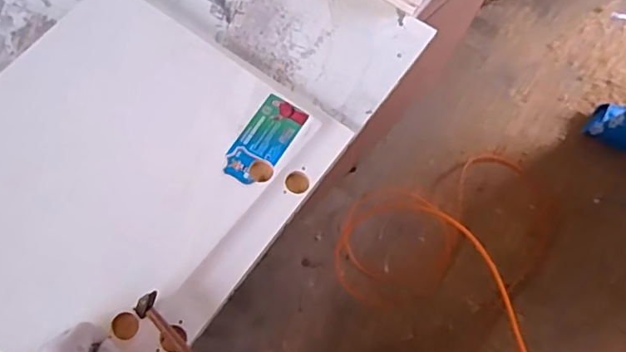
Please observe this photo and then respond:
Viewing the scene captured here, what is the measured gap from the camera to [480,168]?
72.30 inches

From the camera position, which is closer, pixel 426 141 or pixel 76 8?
pixel 76 8

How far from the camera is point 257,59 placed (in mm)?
916

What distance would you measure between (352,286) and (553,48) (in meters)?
1.260

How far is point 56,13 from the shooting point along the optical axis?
3.039ft

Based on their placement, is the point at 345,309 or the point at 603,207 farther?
the point at 603,207

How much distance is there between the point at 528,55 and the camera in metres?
2.143

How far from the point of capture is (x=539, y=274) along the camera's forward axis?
1.706 meters

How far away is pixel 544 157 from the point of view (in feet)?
6.264

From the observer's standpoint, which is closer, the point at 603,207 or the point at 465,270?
the point at 465,270

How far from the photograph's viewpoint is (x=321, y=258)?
1683 mm

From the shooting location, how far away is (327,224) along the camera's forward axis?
1.685m

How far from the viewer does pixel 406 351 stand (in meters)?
1.618

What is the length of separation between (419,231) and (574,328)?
0.515m

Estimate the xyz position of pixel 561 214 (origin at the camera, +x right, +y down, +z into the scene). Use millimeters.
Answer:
(791, 132, 1820)

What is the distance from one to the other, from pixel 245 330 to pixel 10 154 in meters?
0.880

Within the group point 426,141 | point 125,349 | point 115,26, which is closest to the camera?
point 125,349

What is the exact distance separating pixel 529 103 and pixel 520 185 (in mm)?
350

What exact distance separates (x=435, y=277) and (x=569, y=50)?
1112mm

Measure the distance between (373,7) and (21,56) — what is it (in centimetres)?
61.1

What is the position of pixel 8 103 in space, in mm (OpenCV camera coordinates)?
(-495, -118, 826)

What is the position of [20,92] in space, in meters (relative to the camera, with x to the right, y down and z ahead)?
(-0.478, -0.136, 0.832)

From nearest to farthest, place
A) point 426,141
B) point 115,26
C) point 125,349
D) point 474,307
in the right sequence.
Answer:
1. point 125,349
2. point 115,26
3. point 474,307
4. point 426,141
